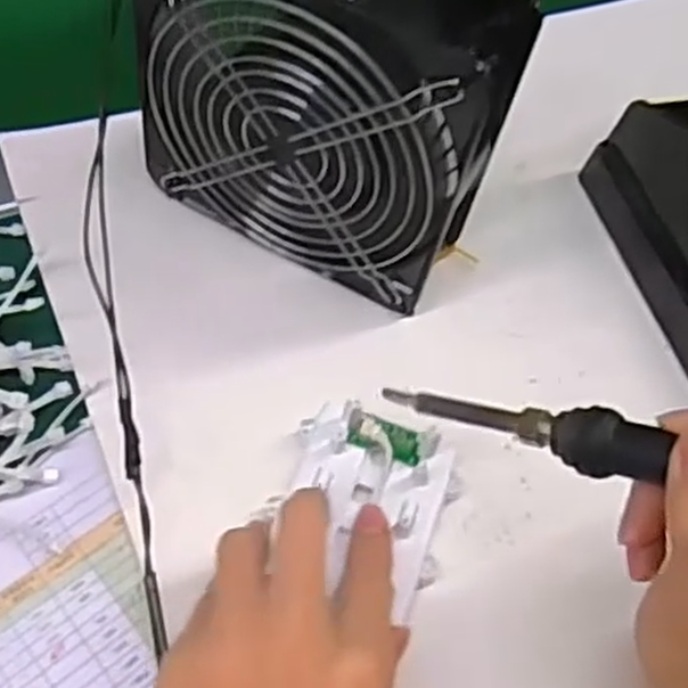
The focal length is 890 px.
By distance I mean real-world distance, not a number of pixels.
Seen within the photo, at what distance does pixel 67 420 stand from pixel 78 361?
0.104ft

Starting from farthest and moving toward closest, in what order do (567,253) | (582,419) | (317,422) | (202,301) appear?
(567,253)
(202,301)
(317,422)
(582,419)

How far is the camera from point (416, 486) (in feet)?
1.193

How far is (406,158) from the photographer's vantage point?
1.123 ft

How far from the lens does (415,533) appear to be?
0.354 m

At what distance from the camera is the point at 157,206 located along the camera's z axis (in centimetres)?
44.0

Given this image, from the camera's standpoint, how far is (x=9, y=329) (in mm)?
385

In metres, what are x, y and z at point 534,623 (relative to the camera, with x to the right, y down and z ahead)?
(0.075, 0.110, 0.362)

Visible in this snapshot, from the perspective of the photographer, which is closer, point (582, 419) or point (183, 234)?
point (582, 419)

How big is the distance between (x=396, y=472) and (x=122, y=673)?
5.15 inches

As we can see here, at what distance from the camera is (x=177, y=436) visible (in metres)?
0.370

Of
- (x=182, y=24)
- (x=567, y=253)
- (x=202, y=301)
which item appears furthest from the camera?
(x=567, y=253)

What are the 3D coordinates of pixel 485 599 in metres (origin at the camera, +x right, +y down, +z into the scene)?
(0.056, 0.103, 0.367)

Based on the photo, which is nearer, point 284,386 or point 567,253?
point 284,386

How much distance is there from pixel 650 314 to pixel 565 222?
6.6 centimetres

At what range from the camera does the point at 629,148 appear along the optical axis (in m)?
0.452

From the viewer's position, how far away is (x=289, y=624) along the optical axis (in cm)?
27.4

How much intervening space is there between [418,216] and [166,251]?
0.135m

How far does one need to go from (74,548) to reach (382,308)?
6.94 inches

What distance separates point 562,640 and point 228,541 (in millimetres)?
144

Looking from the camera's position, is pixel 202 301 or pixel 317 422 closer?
pixel 317 422

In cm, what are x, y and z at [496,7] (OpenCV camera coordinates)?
(5.5, -12.4, 33.3)

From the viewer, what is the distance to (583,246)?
46.4 centimetres
